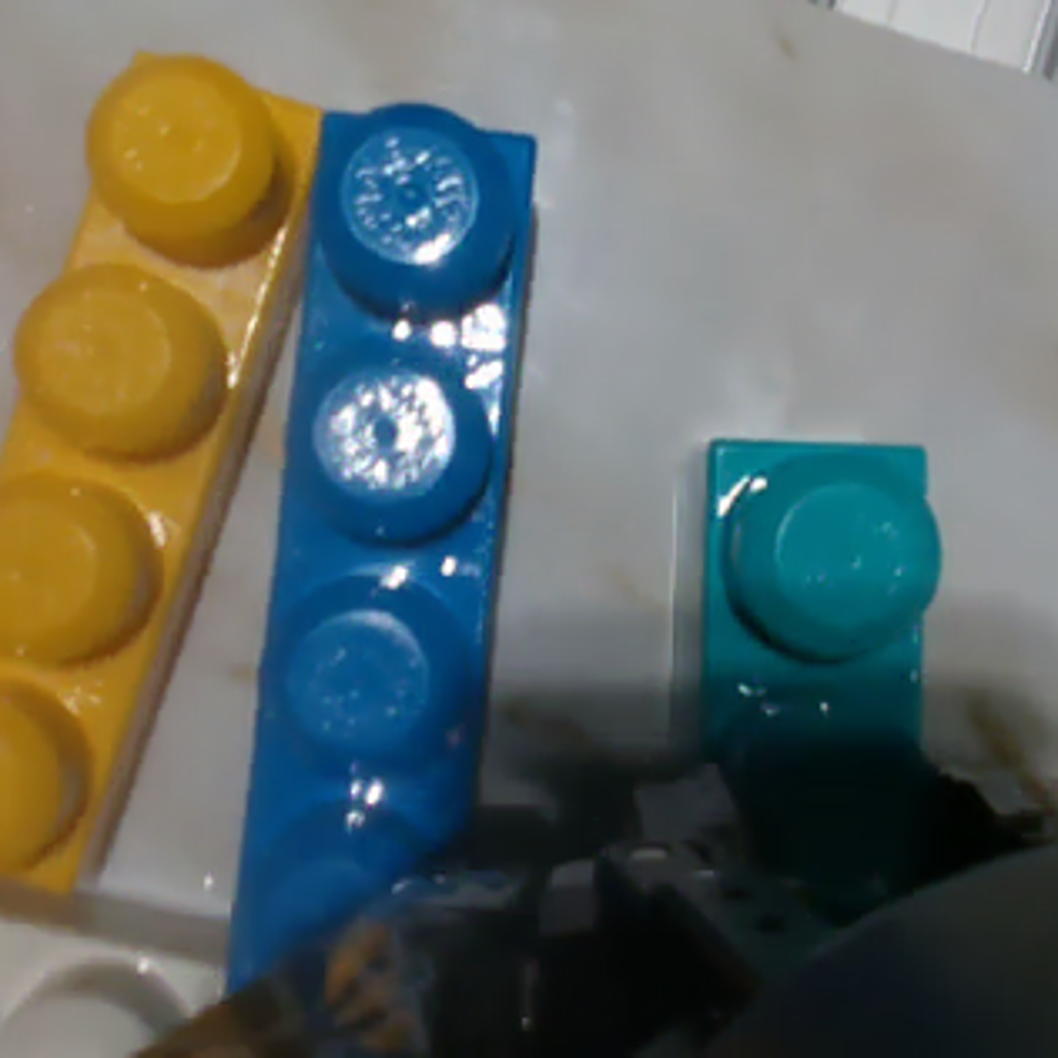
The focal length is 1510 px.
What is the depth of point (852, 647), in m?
0.19
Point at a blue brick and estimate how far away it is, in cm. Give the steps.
Pixel: (380, 637)
Endpoints: (280, 539), (497, 562)
Size in the image = sqrt((497 - 280)^2 + (562 - 539)^2) = 218 px
Real size ≈ 3.0 cm
Depth = focal length * real size / size in the image = 1510 * 3.0 / 218 = 20.8 cm
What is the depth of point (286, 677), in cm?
19.4
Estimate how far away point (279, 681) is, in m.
0.20
